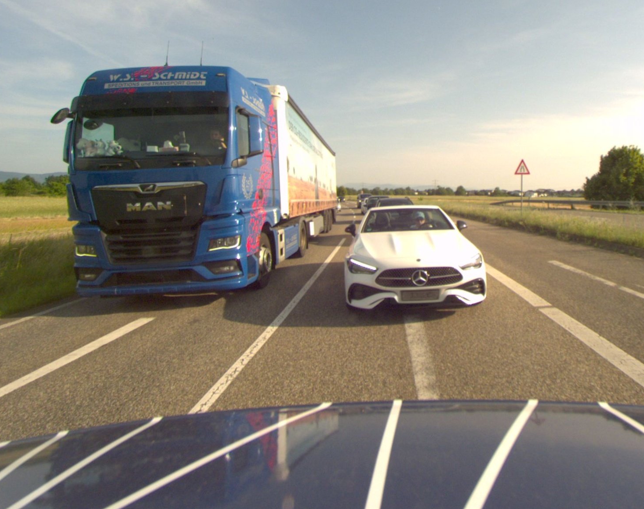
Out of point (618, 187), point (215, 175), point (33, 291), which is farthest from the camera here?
point (618, 187)

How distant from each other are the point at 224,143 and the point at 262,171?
5.13 ft

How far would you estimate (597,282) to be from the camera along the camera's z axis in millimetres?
6600

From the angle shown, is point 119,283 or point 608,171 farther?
point 608,171

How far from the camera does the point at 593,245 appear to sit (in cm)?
989

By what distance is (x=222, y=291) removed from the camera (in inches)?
244

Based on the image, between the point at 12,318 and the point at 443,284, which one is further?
the point at 12,318

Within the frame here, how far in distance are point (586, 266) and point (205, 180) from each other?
304 inches

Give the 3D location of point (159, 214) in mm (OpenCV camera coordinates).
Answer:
(-2140, -586, 5968)

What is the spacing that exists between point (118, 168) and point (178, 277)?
169 centimetres

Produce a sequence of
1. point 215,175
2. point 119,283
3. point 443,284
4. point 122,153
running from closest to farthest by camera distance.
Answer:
point 443,284 < point 215,175 < point 119,283 < point 122,153

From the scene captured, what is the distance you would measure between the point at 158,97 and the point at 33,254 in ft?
36.0

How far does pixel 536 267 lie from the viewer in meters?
8.19

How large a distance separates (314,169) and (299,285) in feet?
21.1

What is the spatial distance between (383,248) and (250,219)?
2.17 m

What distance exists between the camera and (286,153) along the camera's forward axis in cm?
893

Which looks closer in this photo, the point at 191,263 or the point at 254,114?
the point at 191,263

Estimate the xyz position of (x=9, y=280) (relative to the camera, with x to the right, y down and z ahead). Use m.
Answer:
(-6.16, 0.42, 9.63)

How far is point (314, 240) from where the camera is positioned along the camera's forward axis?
16.2 m

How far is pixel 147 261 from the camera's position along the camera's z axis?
6.18 metres

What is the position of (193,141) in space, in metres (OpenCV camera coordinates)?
(-2.37, -2.18, 8.01)

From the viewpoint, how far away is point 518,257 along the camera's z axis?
957 cm

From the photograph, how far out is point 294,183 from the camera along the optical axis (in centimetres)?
966
